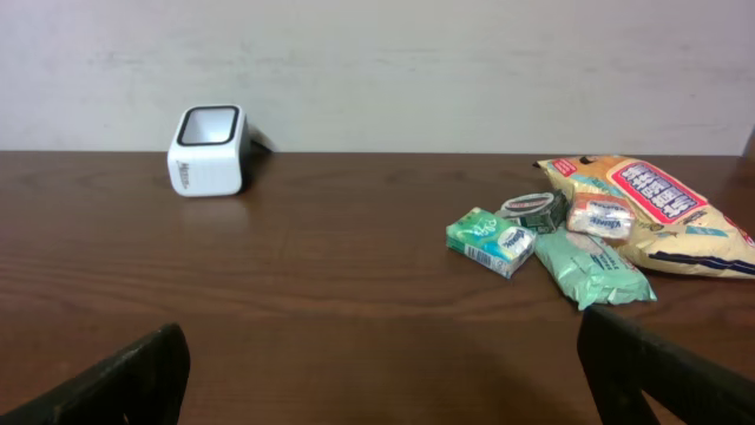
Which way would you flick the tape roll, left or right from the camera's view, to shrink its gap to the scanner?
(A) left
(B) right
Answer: A
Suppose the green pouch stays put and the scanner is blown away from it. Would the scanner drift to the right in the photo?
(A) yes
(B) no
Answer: B
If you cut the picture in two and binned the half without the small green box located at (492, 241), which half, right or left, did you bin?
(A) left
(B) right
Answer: A
